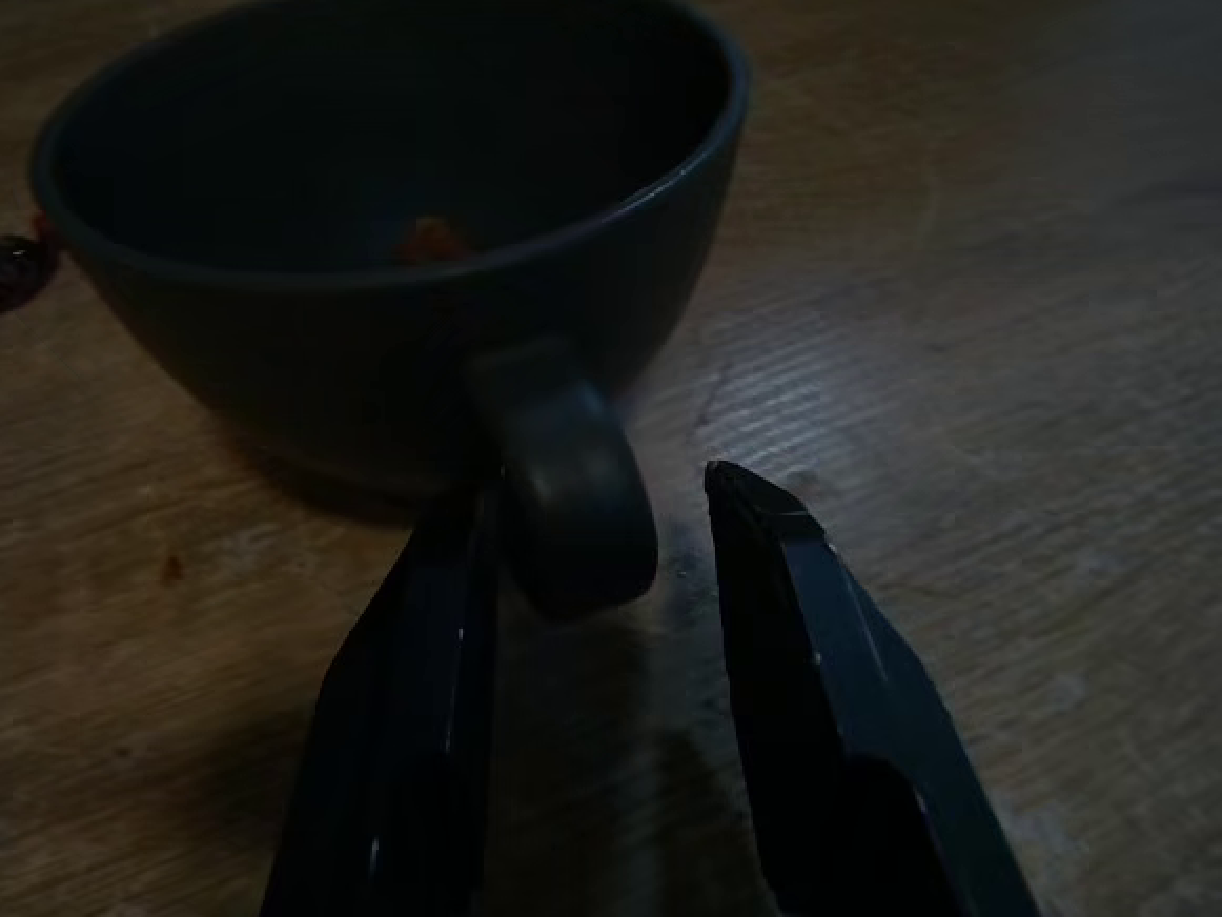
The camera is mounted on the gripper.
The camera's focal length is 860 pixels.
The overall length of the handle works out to 1.2 in.
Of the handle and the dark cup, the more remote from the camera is the dark cup.
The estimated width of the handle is 0.6 in.
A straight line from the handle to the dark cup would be 4.2 in long.
